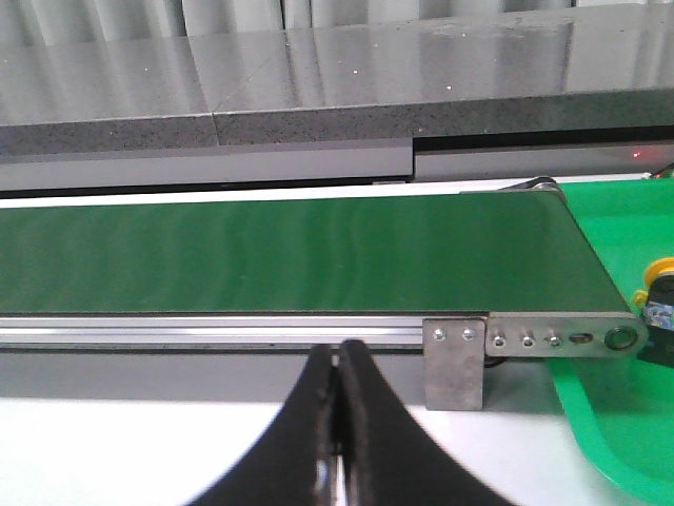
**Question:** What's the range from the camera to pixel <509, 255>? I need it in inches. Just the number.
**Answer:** 13.0

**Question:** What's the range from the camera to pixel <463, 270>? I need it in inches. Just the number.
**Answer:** 12.6

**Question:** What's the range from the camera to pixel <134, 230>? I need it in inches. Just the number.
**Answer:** 15.9

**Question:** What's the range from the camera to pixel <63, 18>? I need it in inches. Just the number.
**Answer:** 48.7

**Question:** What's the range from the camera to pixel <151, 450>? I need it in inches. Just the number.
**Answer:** 12.3

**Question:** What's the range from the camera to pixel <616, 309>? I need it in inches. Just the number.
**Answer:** 10.9

